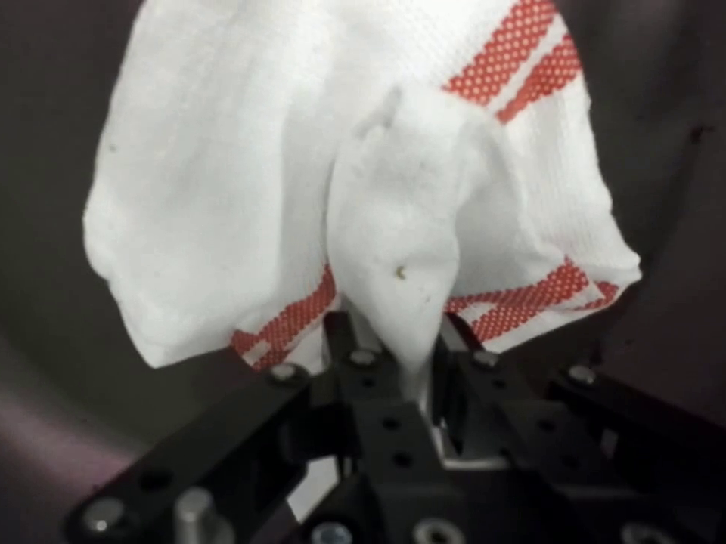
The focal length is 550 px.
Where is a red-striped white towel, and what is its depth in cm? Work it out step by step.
Location: (358, 131)
Edge pixels: (94, 183), (603, 183)
Span in pixels = 603 − 94 = 509 px
True span ≈ 13.8 cm
Distance = focal length × true span ÷ span in pixels = 550 × 13.8 ÷ 509 = 14.9 cm
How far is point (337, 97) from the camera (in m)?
0.14
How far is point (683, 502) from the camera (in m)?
0.10
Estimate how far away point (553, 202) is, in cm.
14.9
